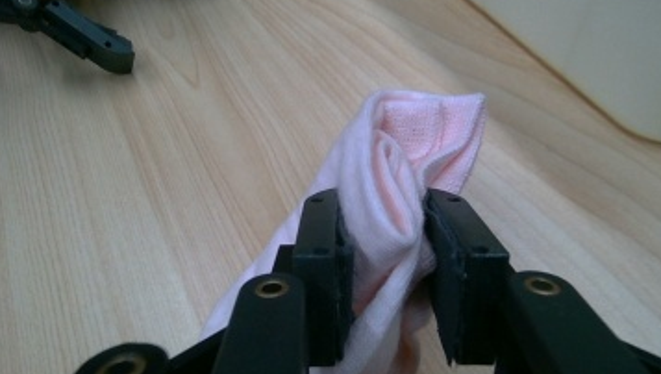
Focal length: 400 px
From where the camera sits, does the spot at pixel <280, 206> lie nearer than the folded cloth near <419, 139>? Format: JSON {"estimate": false}
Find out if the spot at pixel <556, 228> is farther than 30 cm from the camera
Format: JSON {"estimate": false}
